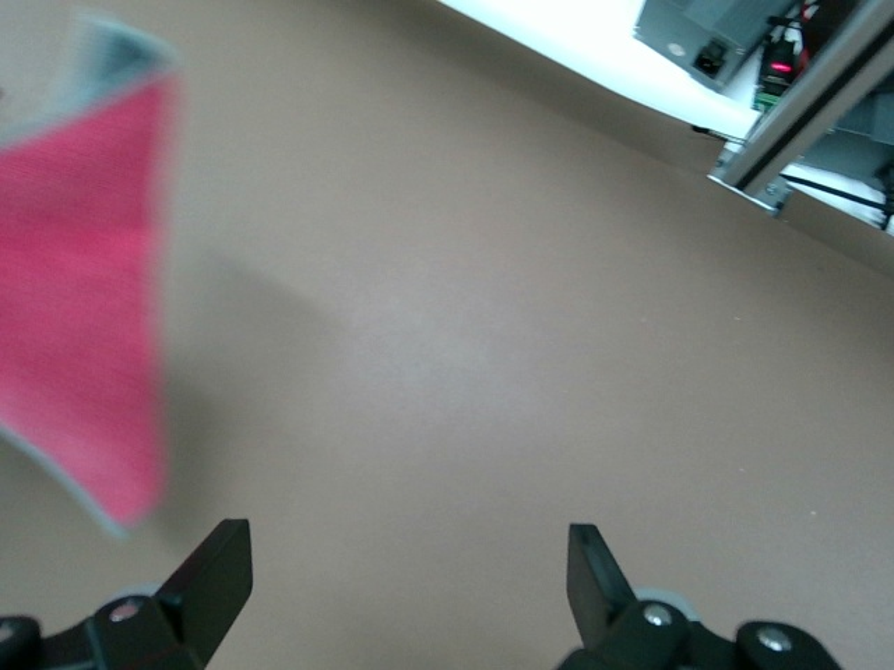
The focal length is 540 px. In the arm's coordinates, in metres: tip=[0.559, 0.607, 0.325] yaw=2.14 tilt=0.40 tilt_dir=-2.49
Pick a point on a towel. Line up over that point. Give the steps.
Towel: pixel (78, 168)
Going straight down, the gripper lands at: (449, 508)
Gap right in the image ≈ -0.198 m
Gap up in the image ≈ 0.191 m
Image right, in the arm's axes = (cos(yaw), sin(yaw)) = (cos(2.14), sin(2.14)) = (-0.539, 0.842)
Image up, in the arm's axes = (-sin(yaw), cos(yaw)) = (-0.842, -0.539)
Move = gap right * image right + gap up * image up = -0.198 * (-0.539, 0.842) + 0.191 * (-0.842, -0.539) = (-0.054, -0.270) m
Target = tip + move = (0.559, 0.607) + (-0.054, -0.270) = (0.505, 0.337) m
Distance to move = sqrt((-0.054)^2 + (-0.270)^2) = 0.275 m
Lined up before the move (within 0.02 m)? 0.275 >= 0.02, so no
